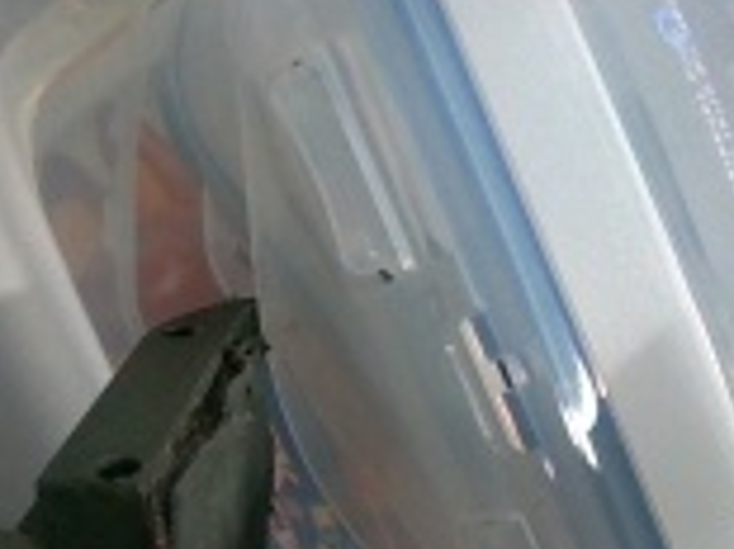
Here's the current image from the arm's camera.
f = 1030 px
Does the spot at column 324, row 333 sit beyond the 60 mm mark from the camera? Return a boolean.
true
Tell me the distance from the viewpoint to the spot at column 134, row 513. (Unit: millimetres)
about 68 mm
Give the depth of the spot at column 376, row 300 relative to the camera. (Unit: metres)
about 0.094 m
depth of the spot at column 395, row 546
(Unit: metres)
about 0.099 m
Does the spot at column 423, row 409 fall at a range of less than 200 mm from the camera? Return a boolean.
true
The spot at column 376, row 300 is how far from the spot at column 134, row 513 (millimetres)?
about 34 mm
